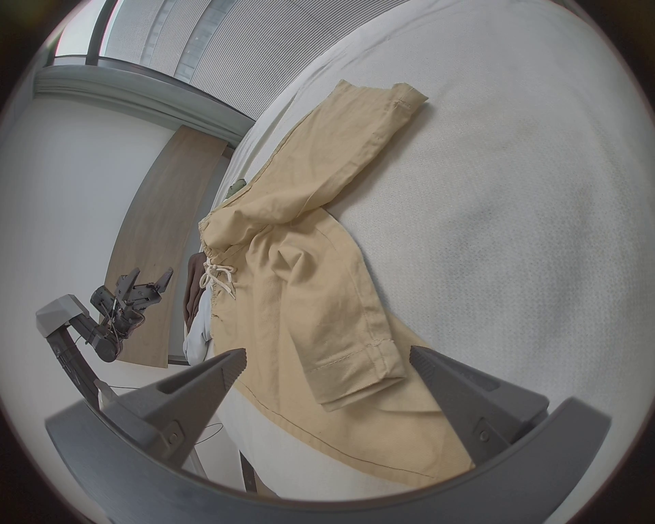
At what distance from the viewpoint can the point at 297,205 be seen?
16.8cm

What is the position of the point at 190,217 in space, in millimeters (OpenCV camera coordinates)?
(-784, -262, 850)

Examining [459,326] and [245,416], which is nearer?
[459,326]

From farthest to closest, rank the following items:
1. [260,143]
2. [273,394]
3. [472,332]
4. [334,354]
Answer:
[260,143]
[273,394]
[334,354]
[472,332]

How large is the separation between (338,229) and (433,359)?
113 mm

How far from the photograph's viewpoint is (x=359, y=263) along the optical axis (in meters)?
0.12

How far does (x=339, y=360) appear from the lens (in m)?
0.09

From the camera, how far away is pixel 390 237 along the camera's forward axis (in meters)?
0.12

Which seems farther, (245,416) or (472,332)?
(245,416)

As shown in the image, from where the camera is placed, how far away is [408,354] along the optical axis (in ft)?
0.29

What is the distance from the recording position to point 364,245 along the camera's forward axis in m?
0.13

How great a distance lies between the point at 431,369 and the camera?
0.07 metres

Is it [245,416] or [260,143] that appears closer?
[245,416]

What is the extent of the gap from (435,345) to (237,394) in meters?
0.31

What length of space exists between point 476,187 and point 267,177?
0.32 metres

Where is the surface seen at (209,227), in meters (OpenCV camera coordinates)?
(-0.247, -0.075, 0.329)

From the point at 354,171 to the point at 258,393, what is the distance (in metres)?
0.27

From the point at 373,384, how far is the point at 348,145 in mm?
208

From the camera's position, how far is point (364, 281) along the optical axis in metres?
0.11

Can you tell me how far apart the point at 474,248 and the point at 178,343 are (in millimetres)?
1114

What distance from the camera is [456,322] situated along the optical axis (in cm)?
7.7

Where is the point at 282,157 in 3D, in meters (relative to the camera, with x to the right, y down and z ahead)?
(-0.078, -0.188, 0.282)

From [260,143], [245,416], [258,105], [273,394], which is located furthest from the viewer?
[258,105]
